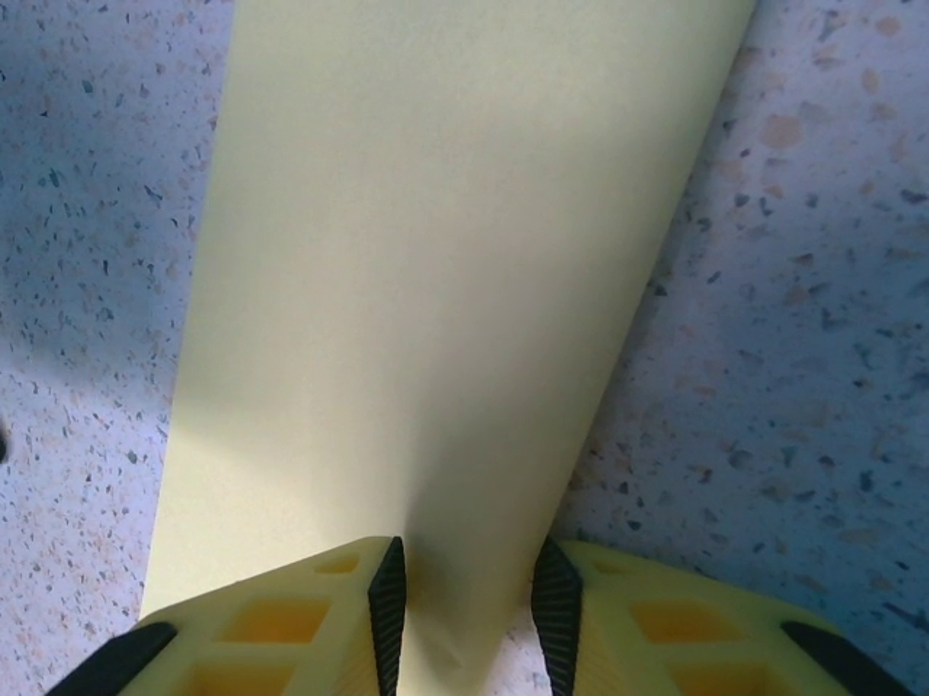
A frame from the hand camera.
planar TCP move to the yellow sheet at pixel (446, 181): 0.005 m to the left, then 0.057 m up
axial distance tip to the yellow sheet: 0.026 m
